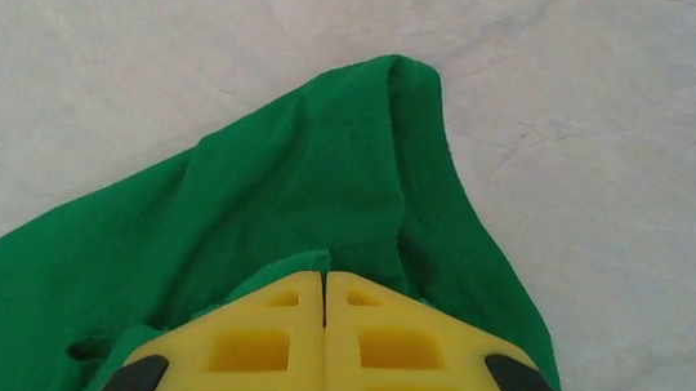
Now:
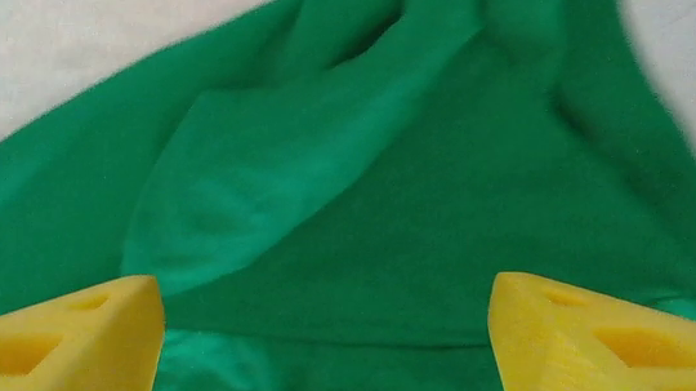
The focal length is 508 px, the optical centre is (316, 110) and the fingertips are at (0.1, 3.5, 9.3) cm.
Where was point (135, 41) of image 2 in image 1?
[29, 201]
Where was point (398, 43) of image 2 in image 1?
[270, 202]
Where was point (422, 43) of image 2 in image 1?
[288, 202]
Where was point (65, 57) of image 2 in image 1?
out of view
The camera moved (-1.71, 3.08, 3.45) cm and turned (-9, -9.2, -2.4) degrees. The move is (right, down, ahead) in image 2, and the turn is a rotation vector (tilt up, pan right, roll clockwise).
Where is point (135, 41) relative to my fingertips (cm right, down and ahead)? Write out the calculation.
Match in image 1: (29, 201)
Lens distortion: small
With the camera's turn undone = (29, 201) rotated by (9, 9.2, 2.4) degrees = (130, 107)
Disparity in y = 107 - 41 = 66 px
Pixels from centre = 107 - 110 = -3 px
Depth = (focal length · move down - pixels from centre · move ahead) / disparity = (508 · 3.08 - (-3) · 3.45) / 66 = (1564.64 - (-10.35)) / 66 = 1574.99 / 66 = 23.9 cm
Right of the camera = (x - centre x) · depth / focal length = (135 - 316) · 23.9 / 508 = -8.5 cm
Down from the camera = (y - centre y) · depth / focal length = (41 - 110) · 23.9 / 508 = -3.2 cm
From the fingertips = (right, down, depth) - fingertips = (-8.5, -3.2, 23.9) - (0.1, 3.5, 9.3) = (-8.6, -6.7, 14.6) cm
If I closed now, would that point be between the fingertips? no
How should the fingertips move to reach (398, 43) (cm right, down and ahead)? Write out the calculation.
Match in image 1: (270, 202)
Lens distortion: small
With the camera's turn undone = (270, 202) rotated by (9, 9.2, 2.4) degrees = (350, 121)
Disparity in y = 121 - 43 = 78 px
Pixels from centre = 121 - 110 = 11 px
Depth = (focal length · move down - pixels from centre · move ahead) / disparity = (508 · 3.08 - 11 · 3.45) / 78 = (1564.64 - 37.95) / 78 = 1526.69 / 78 = 19.6 cm
Right of the camera = (x - centre x) · depth / focal length = (398 - 316) · 19.6 / 508 = 3.2 cm
Down from the camera = (y - centre y) · depth / focal length = (43 - 110) · 19.6 / 508 = -2.6 cm
From the fingertips = (right, down, depth) - fingertips = (3.2, -2.6, 19.6) - (0.1, 3.5, 9.3) = (3.1, -6.1, 10.3) cm
If I closed now, would that point be between the fingertips? no
